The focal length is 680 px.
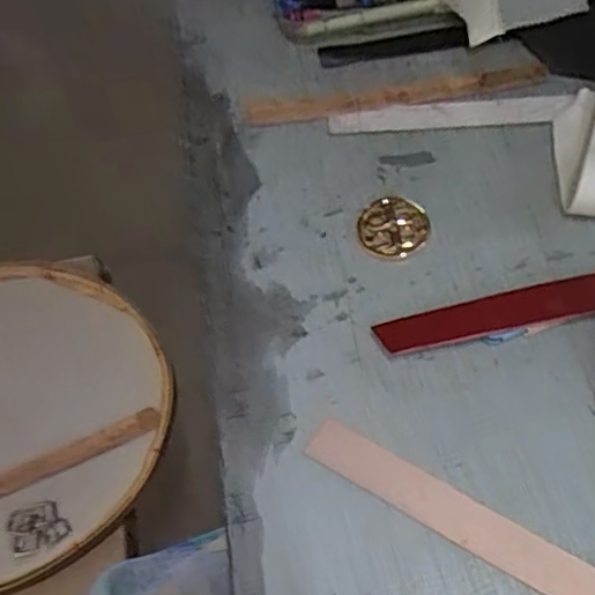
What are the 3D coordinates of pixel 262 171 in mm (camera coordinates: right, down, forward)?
(-19, -77, 495)

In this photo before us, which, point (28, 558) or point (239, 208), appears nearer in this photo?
point (239, 208)

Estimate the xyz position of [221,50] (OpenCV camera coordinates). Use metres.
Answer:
(-0.049, -0.171, 0.571)

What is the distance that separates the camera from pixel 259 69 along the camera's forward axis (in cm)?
55.3

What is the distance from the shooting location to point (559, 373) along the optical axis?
1.210 ft

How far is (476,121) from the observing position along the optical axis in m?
0.492

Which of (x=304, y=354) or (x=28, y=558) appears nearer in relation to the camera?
(x=304, y=354)

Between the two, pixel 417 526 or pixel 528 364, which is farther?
pixel 528 364

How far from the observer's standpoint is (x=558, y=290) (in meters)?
0.388

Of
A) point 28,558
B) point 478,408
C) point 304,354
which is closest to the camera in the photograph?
point 478,408

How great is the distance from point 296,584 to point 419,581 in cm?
6.4

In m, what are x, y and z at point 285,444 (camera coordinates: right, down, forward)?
(-0.006, 0.083, 0.376)

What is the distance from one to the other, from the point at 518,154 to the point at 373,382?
0.193 m

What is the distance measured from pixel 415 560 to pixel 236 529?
0.318 ft

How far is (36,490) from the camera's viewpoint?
628mm

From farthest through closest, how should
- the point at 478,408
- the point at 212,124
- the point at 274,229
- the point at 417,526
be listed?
the point at 212,124 → the point at 274,229 → the point at 478,408 → the point at 417,526

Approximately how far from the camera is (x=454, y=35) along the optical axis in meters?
0.531

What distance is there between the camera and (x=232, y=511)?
1.175 feet

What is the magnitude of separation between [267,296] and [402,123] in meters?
0.160

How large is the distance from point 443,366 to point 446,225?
0.324 feet

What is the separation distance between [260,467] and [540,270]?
205 millimetres

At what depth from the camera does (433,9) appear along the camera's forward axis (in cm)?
54.1

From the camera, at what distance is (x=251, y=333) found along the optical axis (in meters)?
0.423
